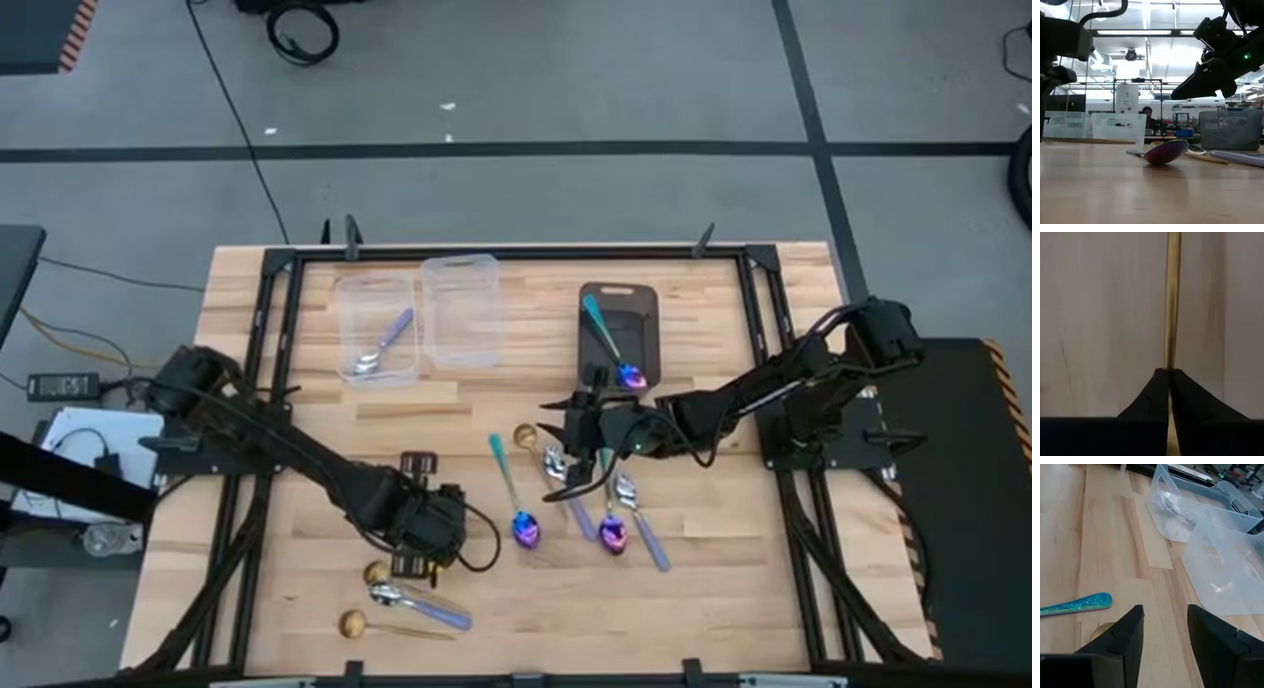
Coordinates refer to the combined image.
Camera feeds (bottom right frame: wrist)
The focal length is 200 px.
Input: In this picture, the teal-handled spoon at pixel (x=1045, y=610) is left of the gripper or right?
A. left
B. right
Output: A
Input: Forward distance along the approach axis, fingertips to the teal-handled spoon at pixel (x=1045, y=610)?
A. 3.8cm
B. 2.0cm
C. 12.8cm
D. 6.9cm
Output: D
